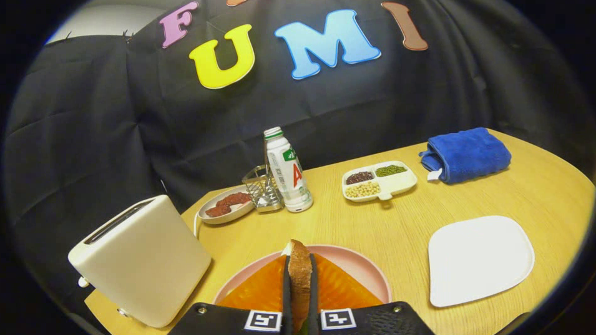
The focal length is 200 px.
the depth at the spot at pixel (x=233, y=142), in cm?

82.7 centimetres

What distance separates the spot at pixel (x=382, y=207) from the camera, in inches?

14.2 inches

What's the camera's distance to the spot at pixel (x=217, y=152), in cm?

85.4 centimetres

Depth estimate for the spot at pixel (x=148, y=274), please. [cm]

17.4 centimetres

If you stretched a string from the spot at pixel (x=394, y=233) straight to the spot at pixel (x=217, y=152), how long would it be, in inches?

31.1 inches

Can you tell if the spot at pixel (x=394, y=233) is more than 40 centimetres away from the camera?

nope

